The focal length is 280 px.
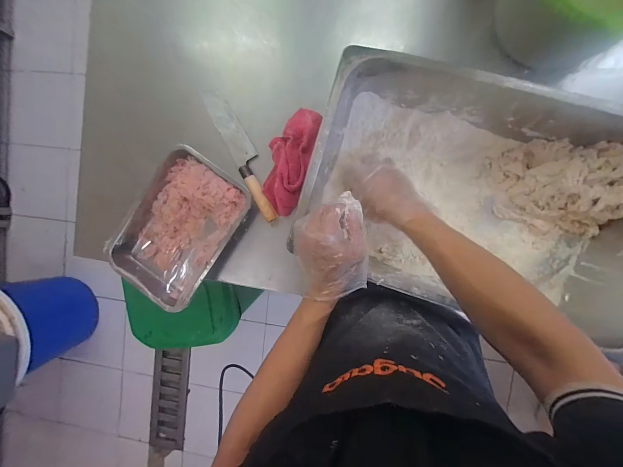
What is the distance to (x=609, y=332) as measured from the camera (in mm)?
467

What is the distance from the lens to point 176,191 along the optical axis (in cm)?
60.6

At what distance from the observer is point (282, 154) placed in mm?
549

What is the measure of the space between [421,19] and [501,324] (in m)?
0.560

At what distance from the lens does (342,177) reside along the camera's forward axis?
1.822 feet

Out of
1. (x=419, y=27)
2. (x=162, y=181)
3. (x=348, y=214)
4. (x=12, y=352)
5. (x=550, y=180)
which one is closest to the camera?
(x=348, y=214)

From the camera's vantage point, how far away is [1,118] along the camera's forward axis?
1.920 m

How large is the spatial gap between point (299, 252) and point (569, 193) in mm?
456

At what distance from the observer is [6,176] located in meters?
1.888

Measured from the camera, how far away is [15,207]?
191.1 cm

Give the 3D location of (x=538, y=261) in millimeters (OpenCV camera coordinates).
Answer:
(436, 53, 547)

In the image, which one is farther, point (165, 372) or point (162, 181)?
point (165, 372)

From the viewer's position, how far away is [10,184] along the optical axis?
191.0 cm

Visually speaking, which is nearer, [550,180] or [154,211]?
[550,180]

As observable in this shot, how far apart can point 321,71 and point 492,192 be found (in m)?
0.417

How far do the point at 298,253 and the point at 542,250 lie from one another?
1.553 feet

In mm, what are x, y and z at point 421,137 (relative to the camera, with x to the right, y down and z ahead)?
(211, -185, 549)

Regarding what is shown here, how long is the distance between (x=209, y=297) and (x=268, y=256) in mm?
415

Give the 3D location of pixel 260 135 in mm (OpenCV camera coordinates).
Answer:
(-109, -209, 606)

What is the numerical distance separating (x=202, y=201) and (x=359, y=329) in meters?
0.405

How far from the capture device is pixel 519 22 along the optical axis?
1.625 ft

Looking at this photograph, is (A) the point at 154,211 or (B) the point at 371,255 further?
(A) the point at 154,211

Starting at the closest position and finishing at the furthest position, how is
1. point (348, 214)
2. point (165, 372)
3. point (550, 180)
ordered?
point (348, 214) → point (550, 180) → point (165, 372)
